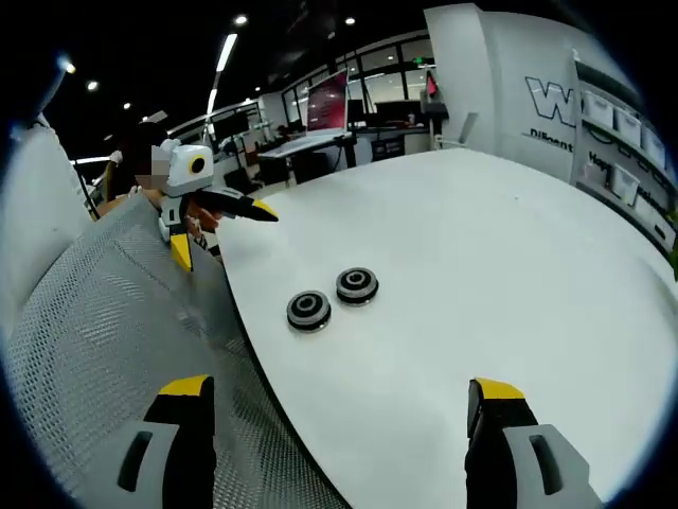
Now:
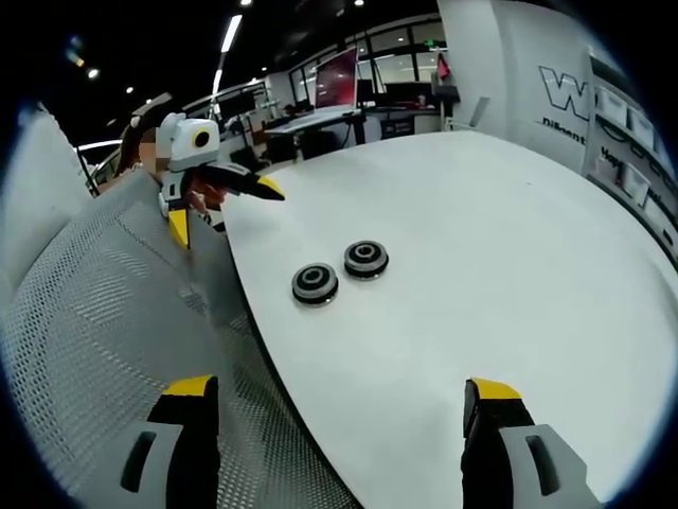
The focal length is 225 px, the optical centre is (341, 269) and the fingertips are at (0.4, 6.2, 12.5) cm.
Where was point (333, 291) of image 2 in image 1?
[326, 317]
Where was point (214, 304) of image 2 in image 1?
[211, 328]
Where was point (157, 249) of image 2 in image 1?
[156, 275]
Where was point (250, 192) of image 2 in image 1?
[245, 215]
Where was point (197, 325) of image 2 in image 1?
[196, 347]
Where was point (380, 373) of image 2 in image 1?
[375, 393]
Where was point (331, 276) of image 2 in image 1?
[323, 303]
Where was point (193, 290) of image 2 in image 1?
[189, 313]
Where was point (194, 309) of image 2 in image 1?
[193, 331]
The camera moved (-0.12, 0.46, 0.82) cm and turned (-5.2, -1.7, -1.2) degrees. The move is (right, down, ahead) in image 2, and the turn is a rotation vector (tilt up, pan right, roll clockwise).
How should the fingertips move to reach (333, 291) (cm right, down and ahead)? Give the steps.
Match in image 1: (326, 317)
Lens distortion: small
Corrected for the turn = (326, 317) rotated by (5.2, 1.7, 1.2) degrees = (332, 296)
Disparity in y = 296 − 291 = 5 px, too small to triangulate
Depth by eye ≈ 20.0 cm
Right of the camera = (x − centre x) × depth ÷ focal length = (333 − 341) × 20.0 ÷ 225 = -0.7 cm
Down from the camera = (y − centre y) × depth ÷ focal length = (291 − 269) × 20.0 ÷ 225 = 2.0 cm
Offset = (right, down, depth) − fingertips = (-0.7, 2.0, 20.0) − (0.4, 6.2, 12.5) = (-1.1, -4.2, 7.5) cm
Is that point where the fingertips would close? no
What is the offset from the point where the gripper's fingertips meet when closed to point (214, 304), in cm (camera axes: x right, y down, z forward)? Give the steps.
Match in image 1: (211, 328)
Lens distortion: too large to triangulate
Depth by eye ≈ 21.5 cm
Right of the camera ≈ -13.9 cm
Down from the camera ≈ 3.9 cm
Offset = (right, down, depth) − fingertips = (-13.9, 3.9, 21.5) − (0.4, 6.2, 12.5) = (-14.3, -2.3, 9.0) cm
Is that point where the fingertips would close? no
